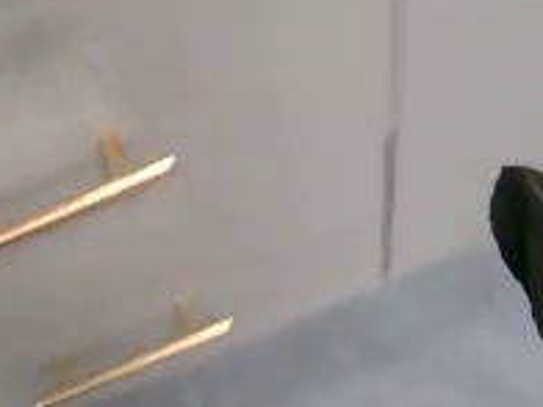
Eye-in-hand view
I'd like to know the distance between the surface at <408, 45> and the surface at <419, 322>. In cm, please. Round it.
44 cm
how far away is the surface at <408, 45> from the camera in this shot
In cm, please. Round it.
49 cm
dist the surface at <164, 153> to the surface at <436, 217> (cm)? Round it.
30 cm
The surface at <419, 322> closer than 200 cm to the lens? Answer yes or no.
yes
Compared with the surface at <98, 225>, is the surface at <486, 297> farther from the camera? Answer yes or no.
yes
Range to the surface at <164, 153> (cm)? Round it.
46 cm
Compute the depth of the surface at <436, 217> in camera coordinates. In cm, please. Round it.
71 cm
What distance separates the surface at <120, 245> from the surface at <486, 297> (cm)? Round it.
47 cm
